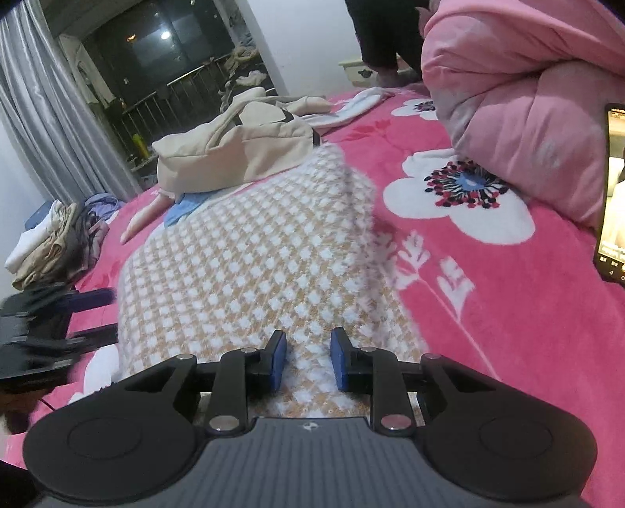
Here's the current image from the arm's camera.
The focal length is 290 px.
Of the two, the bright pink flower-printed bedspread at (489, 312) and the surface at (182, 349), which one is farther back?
Between the bright pink flower-printed bedspread at (489, 312) and the surface at (182, 349), the object deeper in the scene is the bright pink flower-printed bedspread at (489, 312).
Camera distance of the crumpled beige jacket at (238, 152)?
The range from the camera to the crumpled beige jacket at (238, 152) is 53.6 cm.
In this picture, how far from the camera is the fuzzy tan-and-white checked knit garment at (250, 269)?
From the viewpoint of this photo, the fuzzy tan-and-white checked knit garment at (250, 269) is 18.5 cm away.
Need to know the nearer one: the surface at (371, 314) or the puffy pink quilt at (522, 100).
Comparing the surface at (371, 314) and the puffy pink quilt at (522, 100), the smaller distance from the camera belongs to the surface at (371, 314).
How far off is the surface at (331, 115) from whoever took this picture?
From the lens, the surface at (331, 115) is about 65.2 cm away.
